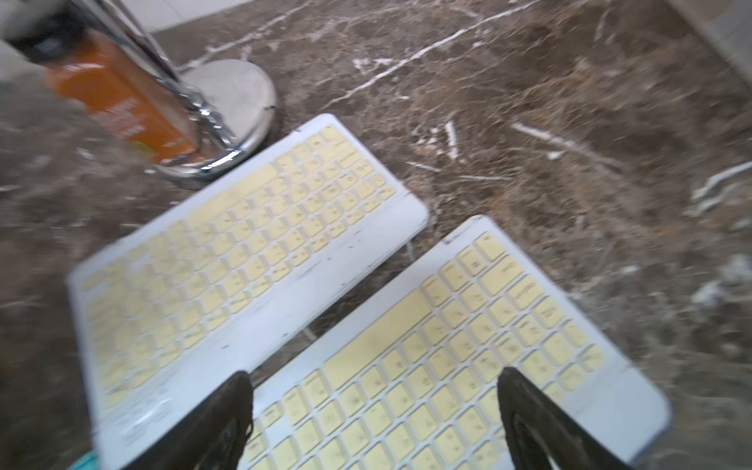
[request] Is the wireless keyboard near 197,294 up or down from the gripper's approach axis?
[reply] down
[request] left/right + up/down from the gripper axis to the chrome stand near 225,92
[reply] left by 16 centimeters; up by 9 centimeters
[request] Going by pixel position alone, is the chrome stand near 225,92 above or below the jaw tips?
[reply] above
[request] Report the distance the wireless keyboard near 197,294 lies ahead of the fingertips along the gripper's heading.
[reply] 11 centimeters
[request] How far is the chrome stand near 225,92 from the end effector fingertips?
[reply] 30 centimeters
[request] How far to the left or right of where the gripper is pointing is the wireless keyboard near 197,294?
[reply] left by 14 centimeters
